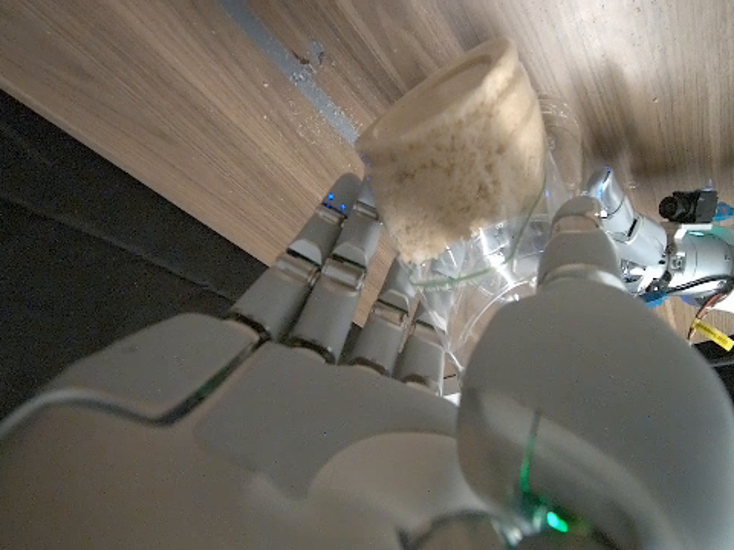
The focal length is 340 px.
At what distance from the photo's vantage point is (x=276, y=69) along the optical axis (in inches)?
13.99

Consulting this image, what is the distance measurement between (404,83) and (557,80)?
14.8 centimetres

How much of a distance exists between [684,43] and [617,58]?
5.4cm

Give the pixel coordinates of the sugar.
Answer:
(445, 145)

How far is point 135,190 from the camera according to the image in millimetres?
490

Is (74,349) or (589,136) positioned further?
(74,349)

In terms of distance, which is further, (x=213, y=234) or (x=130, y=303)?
(x=213, y=234)

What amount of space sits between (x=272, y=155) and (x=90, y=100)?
18.7 cm

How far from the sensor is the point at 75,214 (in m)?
0.43

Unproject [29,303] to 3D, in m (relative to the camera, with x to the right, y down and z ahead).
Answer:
(-0.329, 0.027, 0.378)

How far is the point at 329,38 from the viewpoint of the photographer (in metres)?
0.33

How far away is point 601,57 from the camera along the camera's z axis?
0.29 metres

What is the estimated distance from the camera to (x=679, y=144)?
338mm

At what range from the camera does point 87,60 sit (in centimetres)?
37.6

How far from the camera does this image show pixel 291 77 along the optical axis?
14.12 inches

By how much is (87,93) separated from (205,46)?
0.498 feet

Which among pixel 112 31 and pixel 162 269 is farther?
pixel 162 269

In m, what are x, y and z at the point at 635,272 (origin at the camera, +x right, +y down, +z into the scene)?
(0.216, -0.002, 0.249)
